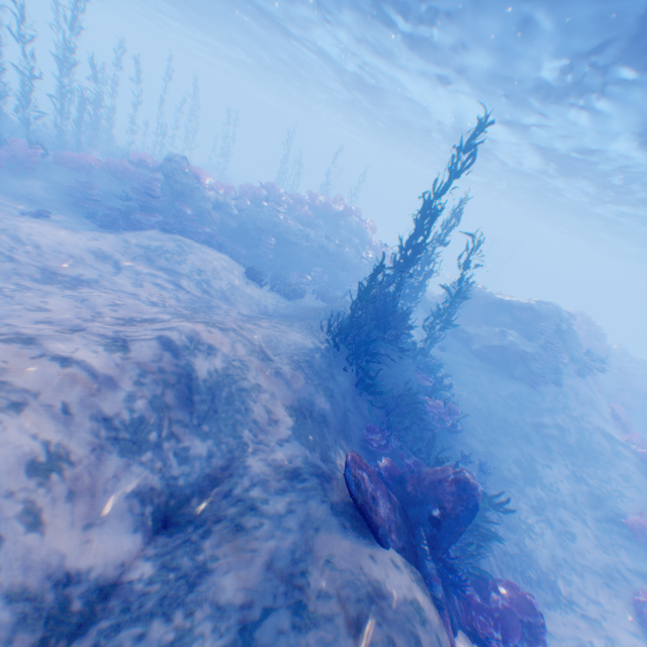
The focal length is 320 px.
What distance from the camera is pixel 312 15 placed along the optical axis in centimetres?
1791

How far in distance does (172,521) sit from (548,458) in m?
14.8

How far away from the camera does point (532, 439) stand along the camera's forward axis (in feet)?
45.4

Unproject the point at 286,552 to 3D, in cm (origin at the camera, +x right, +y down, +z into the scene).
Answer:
(-46, 285, 402)

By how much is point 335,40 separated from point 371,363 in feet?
69.1

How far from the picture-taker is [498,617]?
6.82 m

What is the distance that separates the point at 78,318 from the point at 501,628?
1068 centimetres

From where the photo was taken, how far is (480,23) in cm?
1195

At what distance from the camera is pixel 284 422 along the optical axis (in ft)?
20.5

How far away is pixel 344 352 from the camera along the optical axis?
977cm

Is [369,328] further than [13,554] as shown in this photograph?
Yes

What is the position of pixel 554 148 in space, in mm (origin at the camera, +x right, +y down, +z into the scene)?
(14516, -11022, 20328)

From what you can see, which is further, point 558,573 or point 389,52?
point 389,52

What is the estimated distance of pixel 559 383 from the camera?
15.6 m

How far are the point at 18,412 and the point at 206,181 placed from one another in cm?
1599

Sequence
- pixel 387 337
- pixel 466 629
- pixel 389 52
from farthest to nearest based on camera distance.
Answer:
pixel 389 52
pixel 387 337
pixel 466 629

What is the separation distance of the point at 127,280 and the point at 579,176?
1157 inches

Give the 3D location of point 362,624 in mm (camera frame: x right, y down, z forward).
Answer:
(423, 3270, 3518)

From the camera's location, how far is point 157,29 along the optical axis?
46125 mm

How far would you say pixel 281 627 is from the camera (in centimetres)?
338

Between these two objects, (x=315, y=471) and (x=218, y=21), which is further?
(x=218, y=21)

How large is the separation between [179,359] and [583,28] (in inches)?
586

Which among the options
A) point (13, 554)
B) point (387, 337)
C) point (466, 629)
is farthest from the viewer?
point (387, 337)
